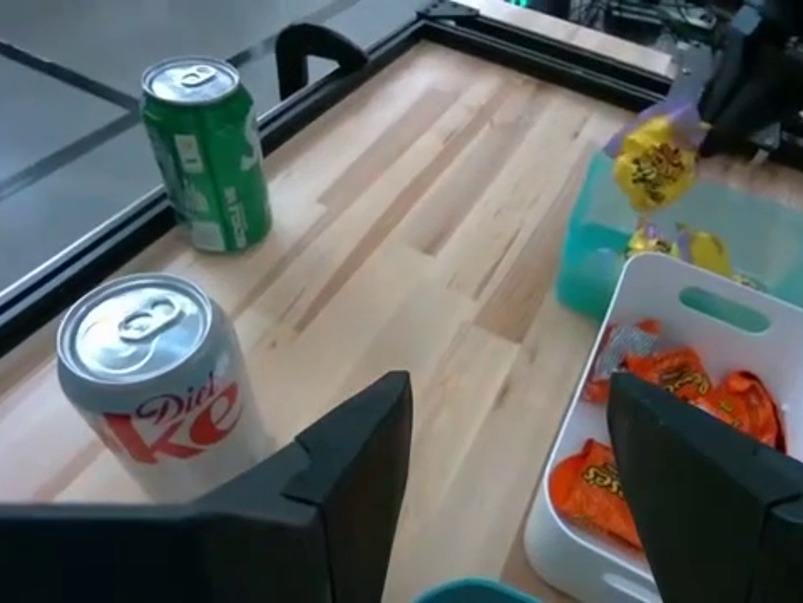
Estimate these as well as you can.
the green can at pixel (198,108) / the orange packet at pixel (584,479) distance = 30 centimetres
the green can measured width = 6 centimetres
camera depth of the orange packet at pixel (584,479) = 30 centimetres
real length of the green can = 13 centimetres
